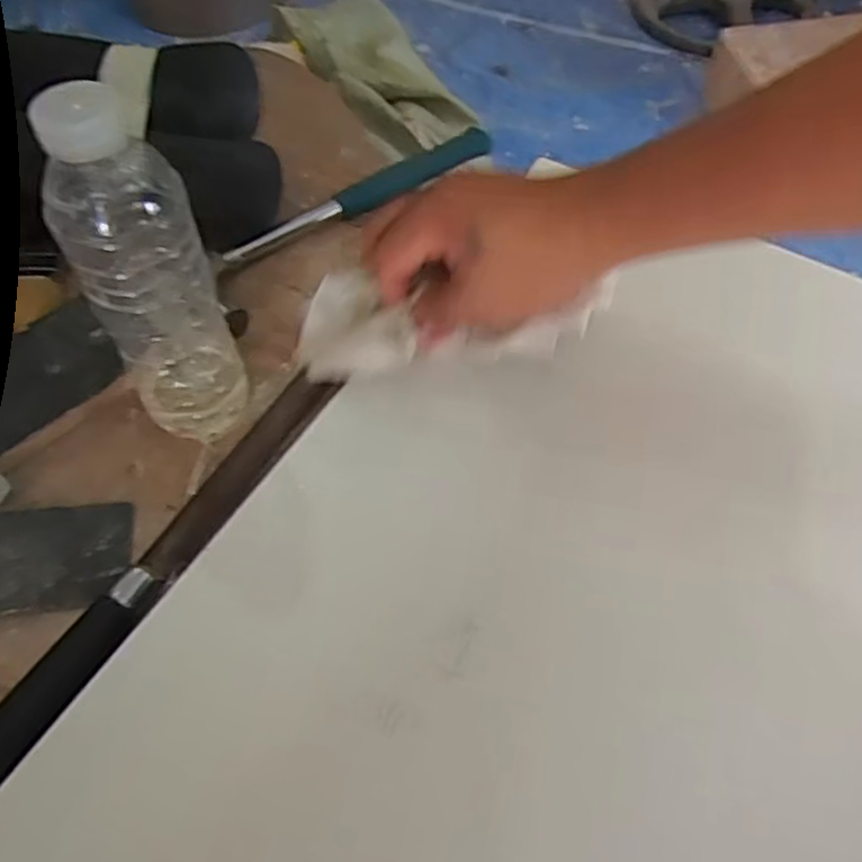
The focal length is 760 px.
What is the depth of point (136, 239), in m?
0.321
